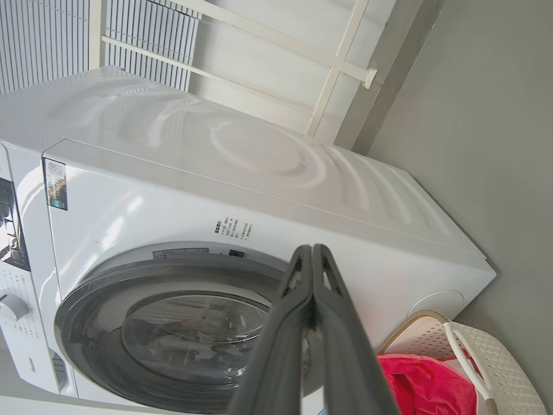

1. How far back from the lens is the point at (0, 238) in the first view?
413 mm
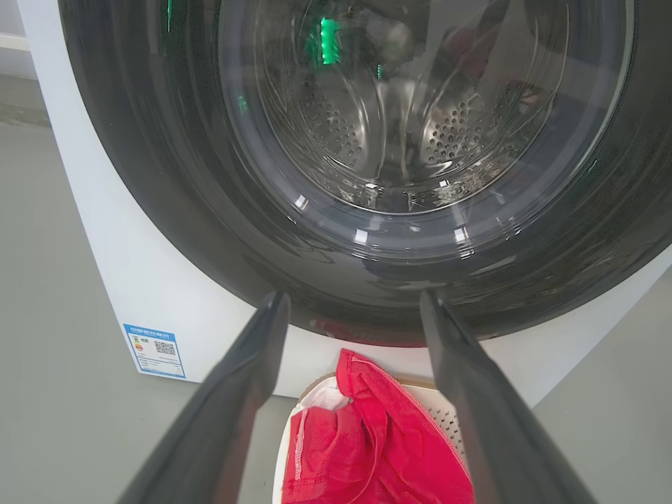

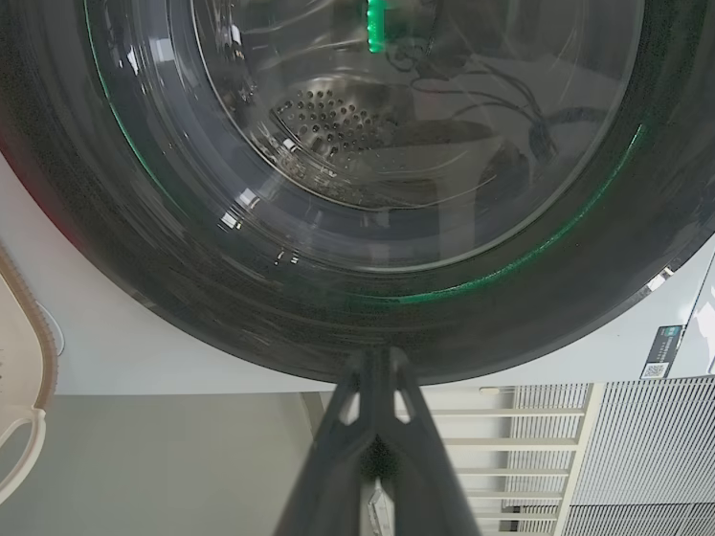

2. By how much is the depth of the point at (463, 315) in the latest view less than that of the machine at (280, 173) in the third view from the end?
144 mm
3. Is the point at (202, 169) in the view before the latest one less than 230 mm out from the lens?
nope
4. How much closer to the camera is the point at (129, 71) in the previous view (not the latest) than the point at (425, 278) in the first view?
204 mm
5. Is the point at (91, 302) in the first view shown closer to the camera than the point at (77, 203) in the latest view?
nope
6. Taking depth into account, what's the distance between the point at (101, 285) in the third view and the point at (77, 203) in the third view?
115 mm
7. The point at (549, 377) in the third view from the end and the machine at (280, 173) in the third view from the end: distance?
500 mm
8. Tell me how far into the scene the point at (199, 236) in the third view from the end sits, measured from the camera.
402 mm
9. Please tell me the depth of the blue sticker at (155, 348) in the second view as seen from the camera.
494 mm
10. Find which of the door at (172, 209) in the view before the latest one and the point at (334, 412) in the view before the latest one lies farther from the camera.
the point at (334, 412) in the view before the latest one
